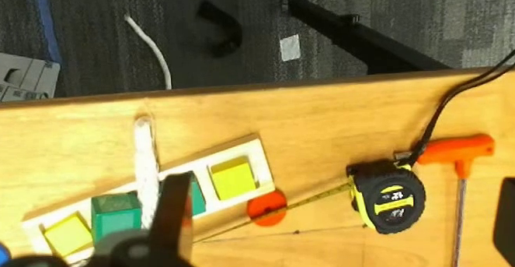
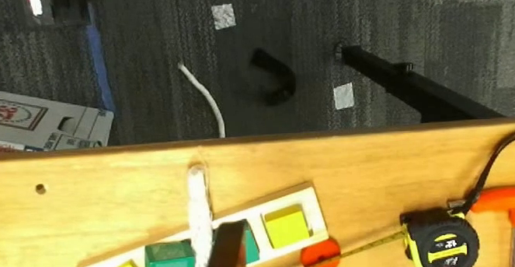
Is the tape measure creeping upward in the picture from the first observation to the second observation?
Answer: No
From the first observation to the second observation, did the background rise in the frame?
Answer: No
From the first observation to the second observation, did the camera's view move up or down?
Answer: Up
